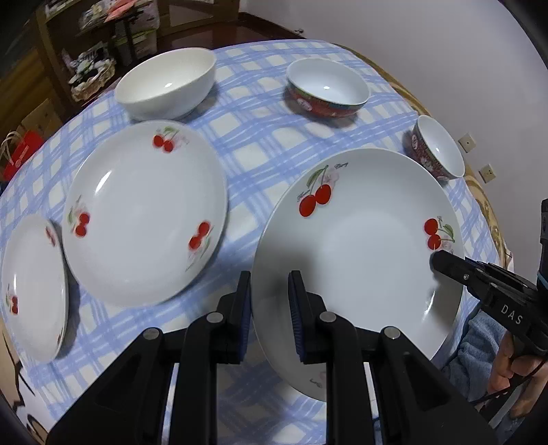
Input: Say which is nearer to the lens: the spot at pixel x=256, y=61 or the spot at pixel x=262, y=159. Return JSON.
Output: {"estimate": "spot at pixel x=262, y=159"}
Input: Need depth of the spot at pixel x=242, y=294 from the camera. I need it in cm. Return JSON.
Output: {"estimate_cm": 9.5}
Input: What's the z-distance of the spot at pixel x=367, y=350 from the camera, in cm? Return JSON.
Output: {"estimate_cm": 6.3}
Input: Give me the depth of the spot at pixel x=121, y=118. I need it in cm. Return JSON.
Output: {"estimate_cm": 21.5}
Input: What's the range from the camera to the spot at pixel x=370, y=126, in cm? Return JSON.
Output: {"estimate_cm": 26.2}
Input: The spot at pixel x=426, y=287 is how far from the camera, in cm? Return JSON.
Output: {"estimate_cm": 14.5}
